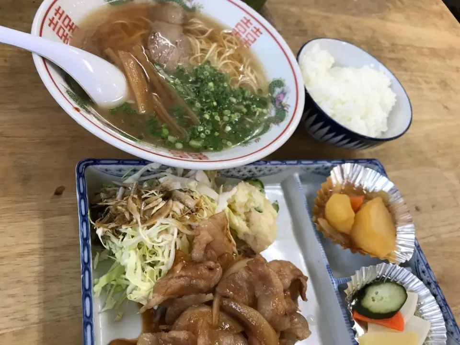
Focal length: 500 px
what length is the cucumber slice seen at <380, 299>
(in inches) About 1.7 inches.
How far is the cucumber slice seen at <380, 299> from me, looking through this camera, in inches? About 14.9 inches.
Jaw opening for the simmered potato seen at <374, 229>, in inches? About 1.4 inches.
